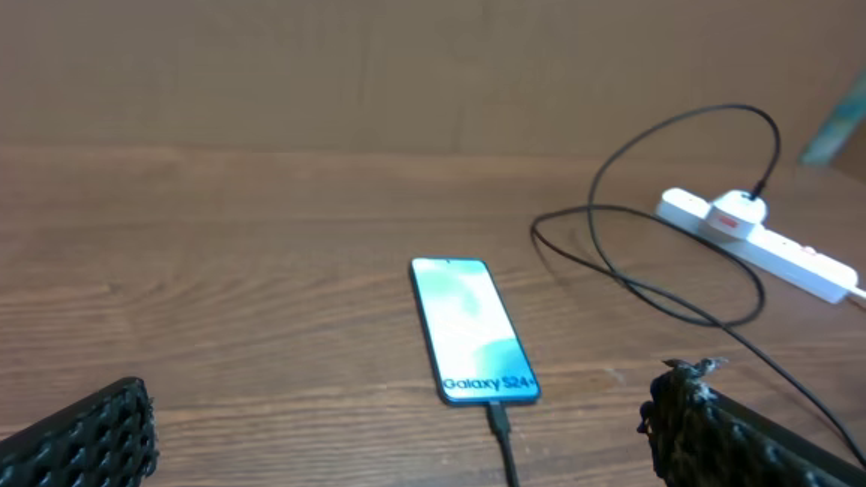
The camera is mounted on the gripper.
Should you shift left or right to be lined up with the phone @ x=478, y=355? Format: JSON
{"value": "right"}

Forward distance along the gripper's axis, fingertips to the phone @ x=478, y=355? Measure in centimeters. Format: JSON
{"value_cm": 22.4}

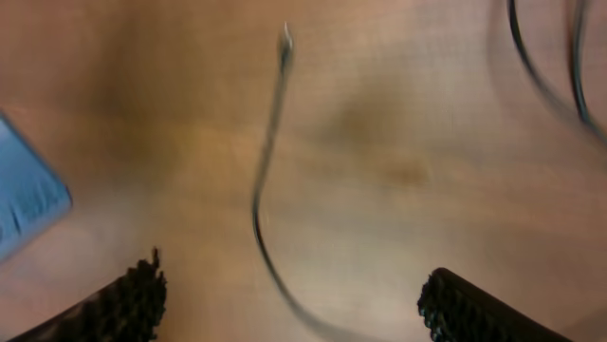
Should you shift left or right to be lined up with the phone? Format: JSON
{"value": "left"}

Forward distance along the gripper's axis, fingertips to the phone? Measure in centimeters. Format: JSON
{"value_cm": 9.2}

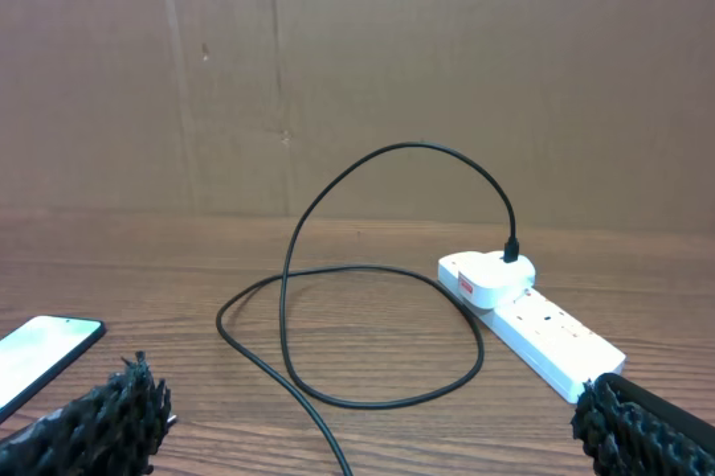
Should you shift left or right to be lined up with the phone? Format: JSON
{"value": "left"}

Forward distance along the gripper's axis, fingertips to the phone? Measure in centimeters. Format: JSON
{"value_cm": 18.8}

